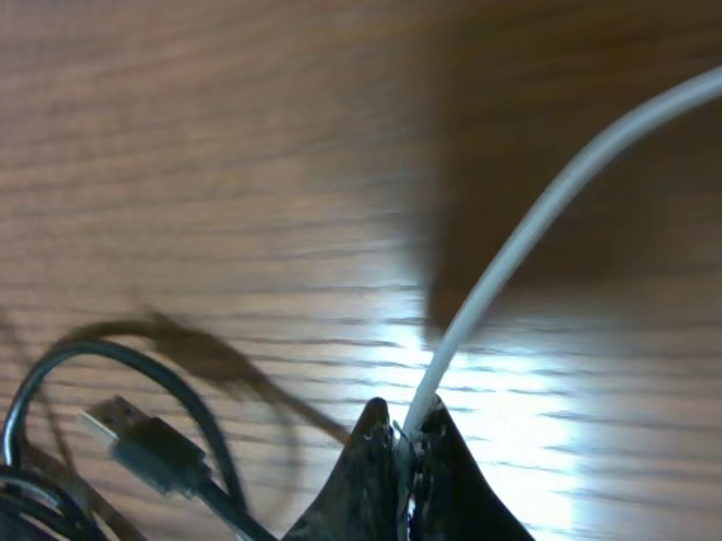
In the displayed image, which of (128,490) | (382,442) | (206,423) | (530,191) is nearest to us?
(382,442)

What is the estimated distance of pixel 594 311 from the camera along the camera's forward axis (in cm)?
9.8

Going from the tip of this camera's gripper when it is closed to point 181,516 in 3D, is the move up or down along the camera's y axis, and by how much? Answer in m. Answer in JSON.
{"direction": "down", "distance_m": 0.047}

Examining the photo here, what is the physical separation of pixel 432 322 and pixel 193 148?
0.069 m

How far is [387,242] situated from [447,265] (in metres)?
0.014

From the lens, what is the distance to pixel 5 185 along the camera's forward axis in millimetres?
142

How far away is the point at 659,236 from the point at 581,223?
1.5 centimetres

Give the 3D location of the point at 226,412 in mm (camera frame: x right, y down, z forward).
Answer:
(-38, 41, 142)

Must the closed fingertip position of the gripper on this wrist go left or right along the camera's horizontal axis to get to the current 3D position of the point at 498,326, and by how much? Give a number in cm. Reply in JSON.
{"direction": "right", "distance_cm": 2.4}

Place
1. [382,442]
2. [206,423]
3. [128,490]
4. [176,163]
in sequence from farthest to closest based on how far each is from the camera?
1. [128,490]
2. [206,423]
3. [176,163]
4. [382,442]

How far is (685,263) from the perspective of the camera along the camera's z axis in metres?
0.089

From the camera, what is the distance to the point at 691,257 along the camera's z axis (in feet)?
0.290

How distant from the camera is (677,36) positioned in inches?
3.09

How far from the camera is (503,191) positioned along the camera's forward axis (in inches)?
3.81

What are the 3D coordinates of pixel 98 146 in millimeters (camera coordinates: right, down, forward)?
(-66, -31, 127)

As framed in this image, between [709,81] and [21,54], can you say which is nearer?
[709,81]

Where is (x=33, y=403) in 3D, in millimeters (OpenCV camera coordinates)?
(-109, 45, 171)

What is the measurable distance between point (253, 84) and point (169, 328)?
0.233ft

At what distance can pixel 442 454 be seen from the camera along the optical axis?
69mm

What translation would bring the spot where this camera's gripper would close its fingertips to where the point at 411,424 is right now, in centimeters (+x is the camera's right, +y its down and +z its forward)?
(0.2, -0.8, -1.1)

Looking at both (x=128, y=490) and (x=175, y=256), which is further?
(x=128, y=490)

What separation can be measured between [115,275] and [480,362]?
10.1 cm

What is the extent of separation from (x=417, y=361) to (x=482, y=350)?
0.052 ft

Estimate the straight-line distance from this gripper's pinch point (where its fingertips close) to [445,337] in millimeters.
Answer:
27

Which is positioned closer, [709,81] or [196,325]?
[709,81]

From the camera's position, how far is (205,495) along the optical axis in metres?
0.125

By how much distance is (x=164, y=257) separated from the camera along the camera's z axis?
0.131 m
